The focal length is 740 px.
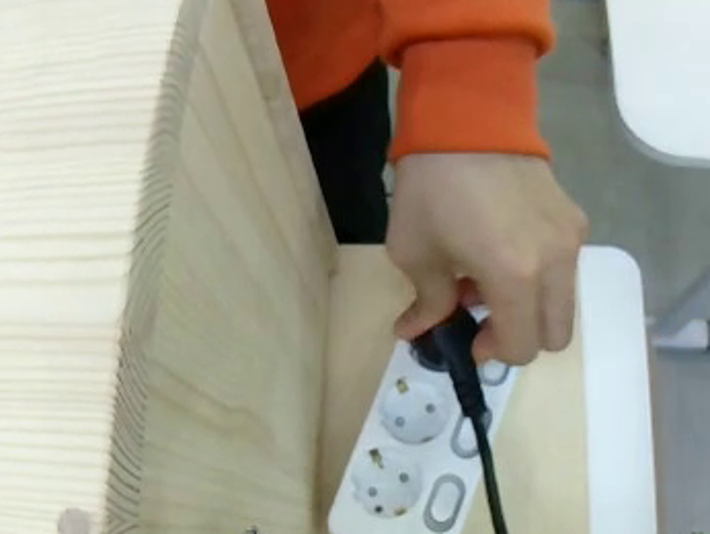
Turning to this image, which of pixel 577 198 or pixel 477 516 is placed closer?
pixel 477 516

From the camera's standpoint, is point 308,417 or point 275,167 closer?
point 275,167

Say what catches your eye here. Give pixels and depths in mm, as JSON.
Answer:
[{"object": "power strip", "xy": [411, 456], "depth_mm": 382}, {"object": "black plug", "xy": [458, 339], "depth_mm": 353}]

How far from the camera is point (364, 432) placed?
1.309ft

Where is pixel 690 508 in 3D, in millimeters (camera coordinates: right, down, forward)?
(626, 448, 1241)

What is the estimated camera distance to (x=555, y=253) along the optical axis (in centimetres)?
32.1

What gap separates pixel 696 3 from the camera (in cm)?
59.5

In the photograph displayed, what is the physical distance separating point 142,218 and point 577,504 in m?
0.327

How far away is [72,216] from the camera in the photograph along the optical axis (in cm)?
16.5

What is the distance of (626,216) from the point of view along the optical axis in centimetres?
147.2

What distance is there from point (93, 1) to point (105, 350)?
0.100 m

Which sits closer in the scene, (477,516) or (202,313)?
(202,313)

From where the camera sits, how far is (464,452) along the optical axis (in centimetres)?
38.1

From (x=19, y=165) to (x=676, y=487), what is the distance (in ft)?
4.450

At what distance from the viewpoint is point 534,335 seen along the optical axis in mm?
327

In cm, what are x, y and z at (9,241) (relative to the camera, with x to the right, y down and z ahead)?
(-8.3, -0.8, 16.6)

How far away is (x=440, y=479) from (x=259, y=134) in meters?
0.206

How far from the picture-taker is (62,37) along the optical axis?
18.6 centimetres
